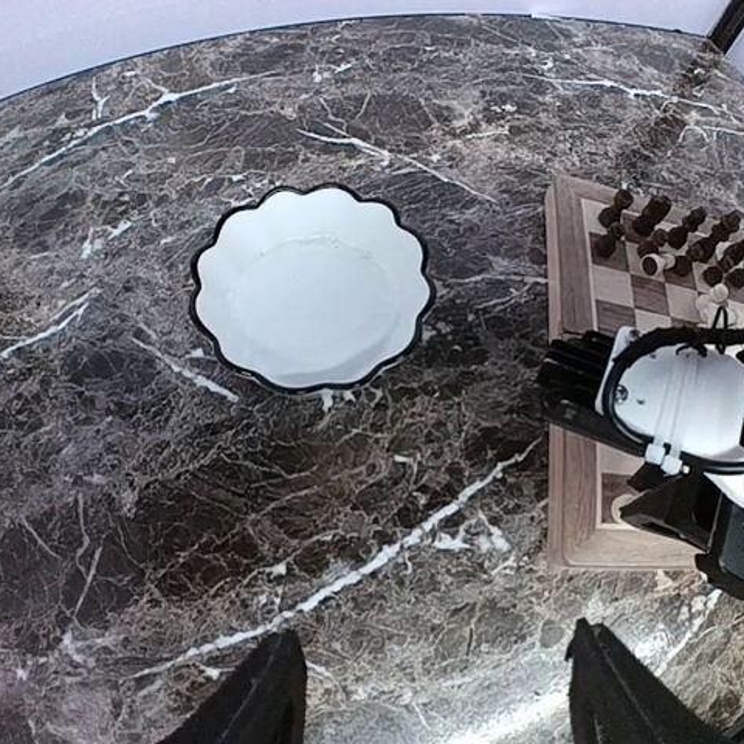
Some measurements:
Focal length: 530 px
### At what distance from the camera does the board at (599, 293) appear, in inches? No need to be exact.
About 14 in.

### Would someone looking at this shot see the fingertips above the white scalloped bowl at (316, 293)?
No.

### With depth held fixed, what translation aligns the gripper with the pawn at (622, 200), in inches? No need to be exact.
Right by 5 in and up by 2 in.

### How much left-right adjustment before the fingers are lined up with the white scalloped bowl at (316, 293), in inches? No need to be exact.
Left by 3 in.

